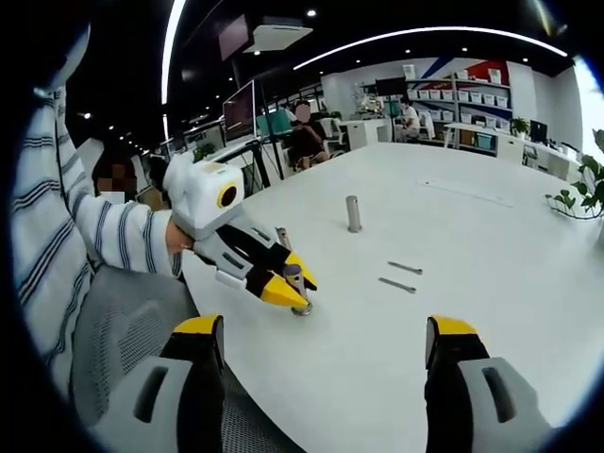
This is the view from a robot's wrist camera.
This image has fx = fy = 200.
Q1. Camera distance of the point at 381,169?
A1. 63.5 cm, roughly.

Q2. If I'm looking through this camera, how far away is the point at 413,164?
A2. About 63.3 cm.

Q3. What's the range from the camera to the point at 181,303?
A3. Its depth is about 27.6 cm.

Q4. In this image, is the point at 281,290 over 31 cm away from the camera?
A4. No

